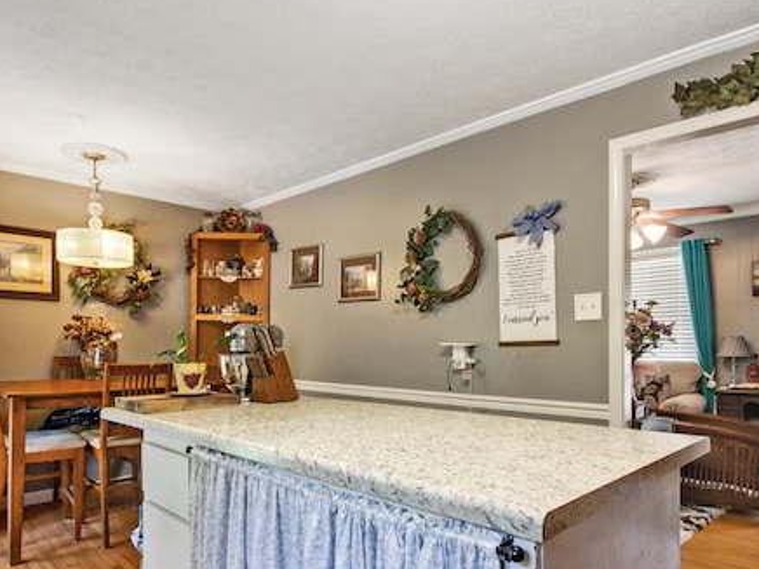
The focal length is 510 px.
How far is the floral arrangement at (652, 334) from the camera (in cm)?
315.4
